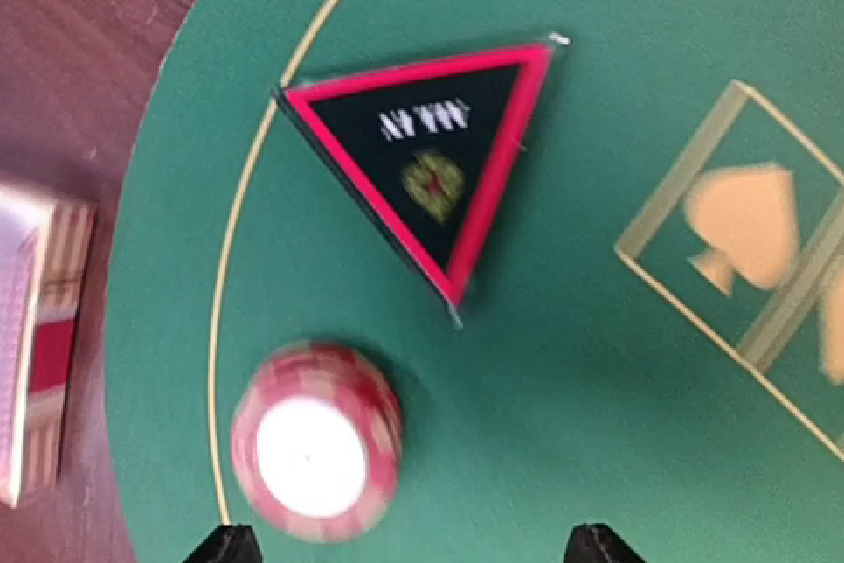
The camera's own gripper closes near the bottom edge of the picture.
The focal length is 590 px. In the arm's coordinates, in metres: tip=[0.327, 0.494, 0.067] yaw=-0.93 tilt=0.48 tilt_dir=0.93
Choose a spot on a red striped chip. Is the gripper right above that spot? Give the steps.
Red striped chip: at (317, 422)
Where the gripper would land: (439, 474)
Offset right in the image ≈ -0.026 m
Offset up in the image ≈ 0.017 m
Image right, in the arm's axes = (cos(yaw), sin(yaw)) = (cos(-0.93), sin(-0.93)) = (0.598, -0.802)
Image up, in the arm's axes = (-sin(yaw), cos(yaw)) = (0.802, 0.598)
Move = offset right × image right + offset up × image up = -0.026 × (0.598, -0.802) + 0.017 × (0.802, 0.598) = (-0.002, 0.031) m
Goal = tip + move = (0.327, 0.494) + (-0.002, 0.031) = (0.325, 0.525) m
Length of the move = √((-0.002)² + 0.031²) = 0.031 m
Lined up (within 0.02 m)? 0.031 ≥ 0.02, so no
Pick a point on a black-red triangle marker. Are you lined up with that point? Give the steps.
Black-red triangle marker: at (422, 135)
Where the gripper would land: (439, 474)
Offset right in the image ≈ -0.002 m
Offset up in the image ≈ 0.080 m
Image right, in the arm's axes = (cos(yaw), sin(yaw)) = (cos(-0.93), sin(-0.93)) = (0.598, -0.802)
Image up, in the arm's axes = (-sin(yaw), cos(yaw)) = (0.802, 0.598)
Move = offset right × image right + offset up × image up = -0.002 × (0.598, -0.802) + 0.080 × (0.802, 0.598) = (0.063, 0.049) m
Goal = tip + move = (0.327, 0.494) + (0.063, 0.049) = (0.390, 0.543) m
Length of the move = √(0.063² + 0.049²) = 0.080 m
Lined up (within 0.02 m)? 0.080 ≥ 0.02, so no
